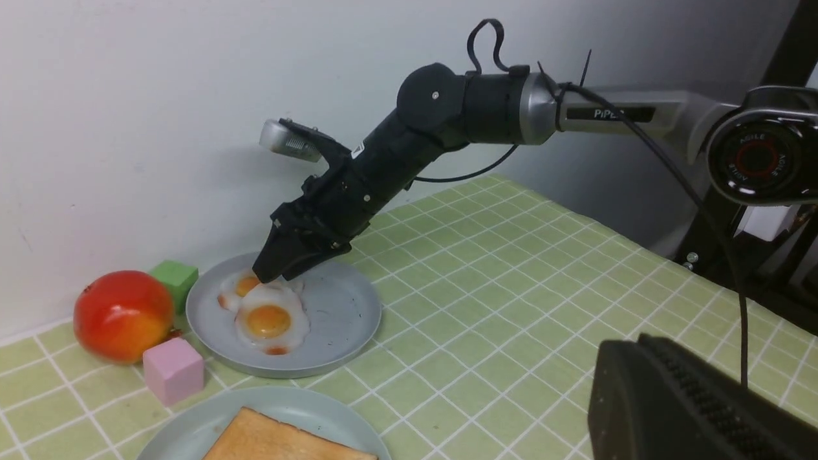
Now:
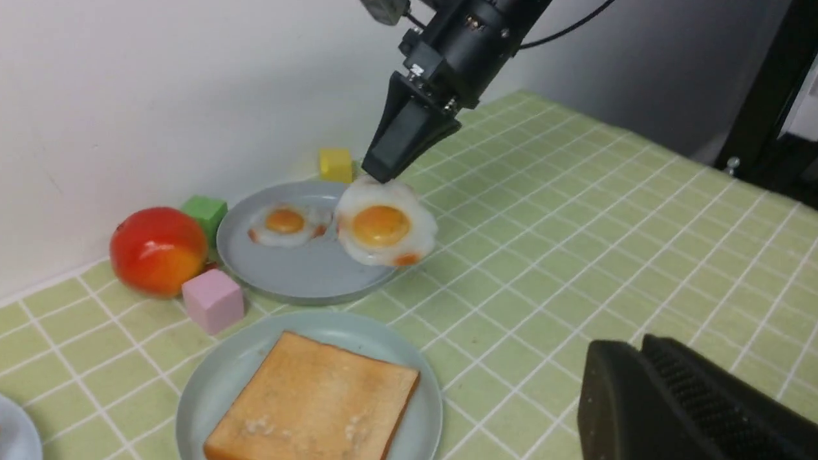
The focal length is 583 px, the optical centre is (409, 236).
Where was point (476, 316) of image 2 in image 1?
[439, 400]
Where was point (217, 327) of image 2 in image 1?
[174, 399]
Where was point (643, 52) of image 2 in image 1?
[611, 146]
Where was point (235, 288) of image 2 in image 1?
[196, 359]
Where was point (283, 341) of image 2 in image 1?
[240, 418]
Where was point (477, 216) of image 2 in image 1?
[446, 296]
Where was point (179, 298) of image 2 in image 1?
[139, 366]
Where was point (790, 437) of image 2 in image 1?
on the gripper
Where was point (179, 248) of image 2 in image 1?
[145, 313]
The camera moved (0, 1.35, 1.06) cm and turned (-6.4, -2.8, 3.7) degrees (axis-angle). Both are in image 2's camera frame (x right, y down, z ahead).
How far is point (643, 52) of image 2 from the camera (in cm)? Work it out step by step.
In image 1: (611, 146)
Lens distortion: small
With the camera's turn undone = (611, 146) rotated by (6.4, 2.8, -3.7) degrees = (640, 61)
Disparity in y = 61 - 52 = 9 px, too small to triangulate
Depth by eye ~ 111.6 cm
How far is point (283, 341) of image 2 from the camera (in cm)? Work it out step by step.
In image 1: (240, 418)
Lens distortion: small
With the camera's turn undone = (240, 418) rotated by (6.4, 2.8, -3.7) degrees = (284, 356)
Disparity in y = 356 - 341 = 15 px
Pixels from centre = 356 - 236 = 120 px
Depth = (focal length * move down - pixels from centre * move ahead) / disparity = (583 * 1.35 - 120 * 1.06) / 15 = (787.05 - 127.2) / 15 = 659.85 / 15 = 44.0 cm
